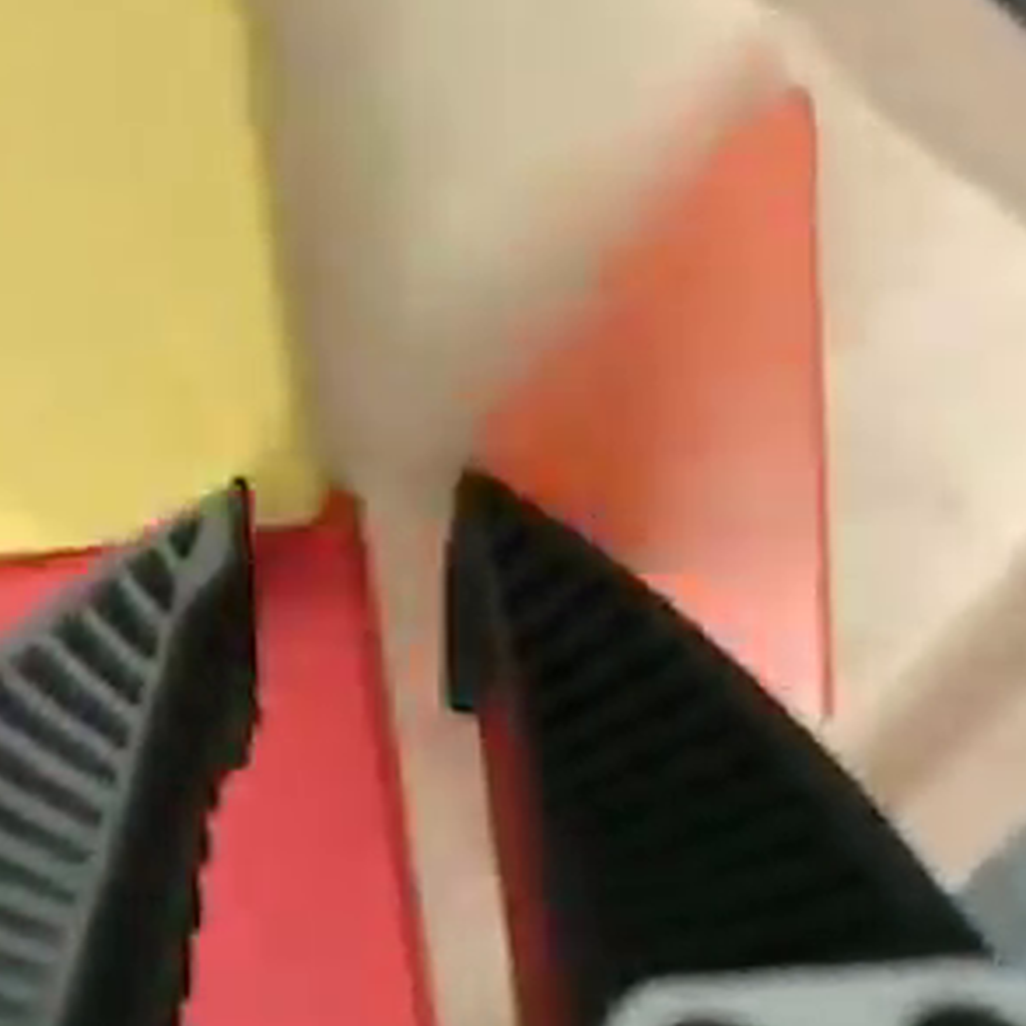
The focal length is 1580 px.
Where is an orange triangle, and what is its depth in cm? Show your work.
Position in the image: (670, 435)
Opposite edges: (494, 408), (820, 402)
Size in pixels = √((820 − 494)² + (408 − 402)²) = 326 px
Physical size ≈ 2.5 cm
Distance from the camera = focal length × physical size ÷ size in pixels = 1580 × 2.5 ÷ 326 = 12.1 cm
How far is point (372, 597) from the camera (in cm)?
13.0
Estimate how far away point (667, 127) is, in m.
0.116
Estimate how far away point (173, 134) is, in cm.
11.1
